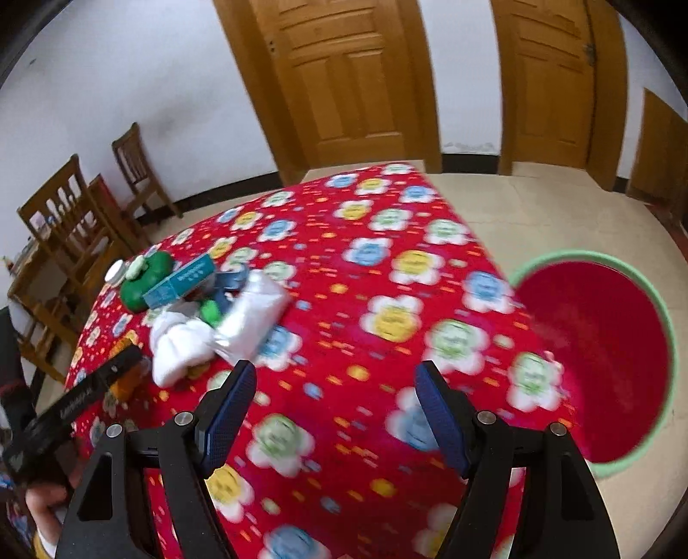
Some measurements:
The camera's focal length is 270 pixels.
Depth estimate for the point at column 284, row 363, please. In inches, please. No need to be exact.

Roughly 7 inches.

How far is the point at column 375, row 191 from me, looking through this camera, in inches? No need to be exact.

Roughly 11 inches.

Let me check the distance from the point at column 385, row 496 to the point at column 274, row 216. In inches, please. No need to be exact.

Roughly 12 inches.

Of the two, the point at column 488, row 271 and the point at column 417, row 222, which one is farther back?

The point at column 417, row 222.

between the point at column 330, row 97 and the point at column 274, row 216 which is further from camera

The point at column 330, row 97.

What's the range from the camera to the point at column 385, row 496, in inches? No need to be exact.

Roughly 4 inches.

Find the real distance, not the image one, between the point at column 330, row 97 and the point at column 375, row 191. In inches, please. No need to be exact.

Roughly 56 inches.

